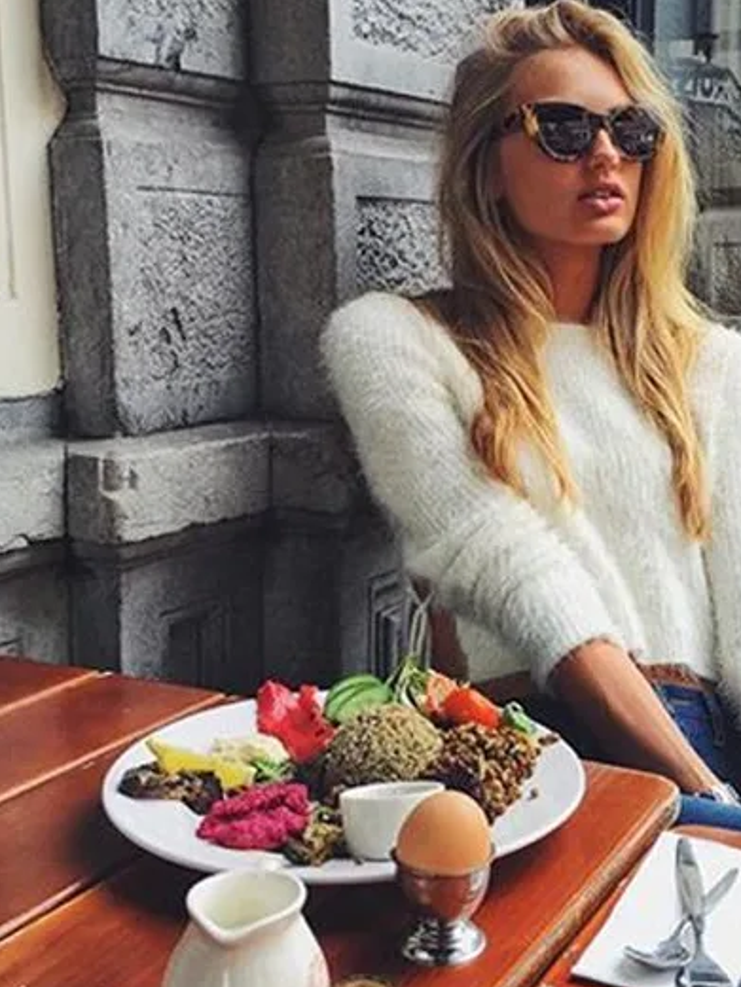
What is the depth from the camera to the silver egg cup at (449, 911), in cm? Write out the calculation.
Edges: (395, 855), (476, 958)
Actual span parallel to the image plane ≈ 8.2 cm
Span in the image = √((476 − 395)² + (958 − 855)²) = 131 px
Focal length ≈ 1350 px
Distance = focal length × actual span / span in the image = 1350 × 8.2 / 131 = 84.5 cm
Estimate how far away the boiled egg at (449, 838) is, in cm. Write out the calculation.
Edges: (394, 847), (493, 846)
Actual span parallel to the image plane ≈ 6.1 cm
Span in the image = √((493 − 394)² + (847 − 846)²) = 99 px
Distance = focal length × actual span / span in the image = 1350 × 6.1 / 99 = 83.2 cm
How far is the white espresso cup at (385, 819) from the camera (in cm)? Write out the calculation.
Edges: (344, 790), (442, 790)
Actual span parallel to the image plane ≈ 6.8 cm
Span in the image = 442 − 344 = 98 px
Distance = focal length × actual span / span in the image = 1350 × 6.8 / 98 = 93.7 cm
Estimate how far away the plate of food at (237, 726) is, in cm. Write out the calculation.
Edges: (105, 772), (566, 821)
Actual span parallel to the image plane ≈ 35.8 cm
Span in the image = √((566 − 105)² + (821 − 772)²) = 464 px
Distance = focal length × actual span / span in the image = 1350 × 35.8 / 464 = 104.2 cm
